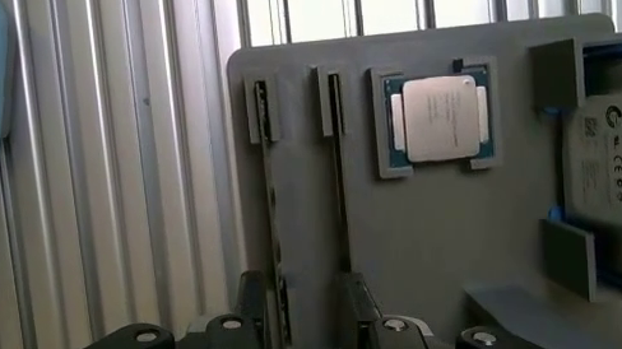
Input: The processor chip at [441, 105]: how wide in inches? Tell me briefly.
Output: Probably around 1.6 in.
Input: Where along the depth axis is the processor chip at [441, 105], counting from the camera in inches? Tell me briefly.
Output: About 10.0 in.
